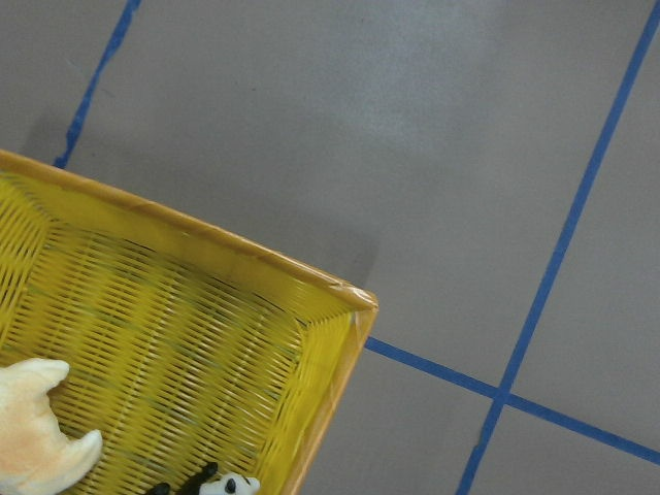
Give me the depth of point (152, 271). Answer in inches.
14.5 in
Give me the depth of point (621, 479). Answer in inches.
15.8 in
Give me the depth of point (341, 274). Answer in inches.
15.3 in
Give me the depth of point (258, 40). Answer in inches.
15.3 in
